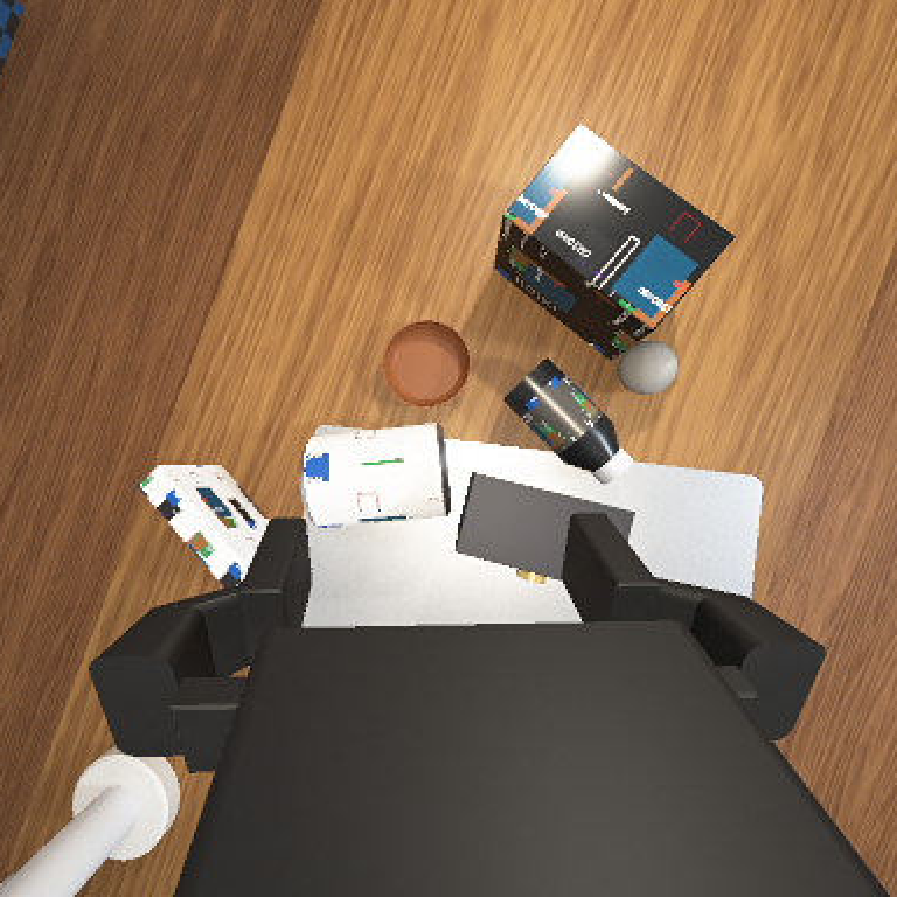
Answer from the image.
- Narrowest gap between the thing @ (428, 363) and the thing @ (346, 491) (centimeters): 1.8
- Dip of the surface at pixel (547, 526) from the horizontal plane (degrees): 0
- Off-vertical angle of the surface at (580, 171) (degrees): 90
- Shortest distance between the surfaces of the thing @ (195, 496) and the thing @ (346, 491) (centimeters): 4.1
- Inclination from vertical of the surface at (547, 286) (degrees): 0
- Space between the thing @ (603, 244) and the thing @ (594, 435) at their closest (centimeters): 3.8
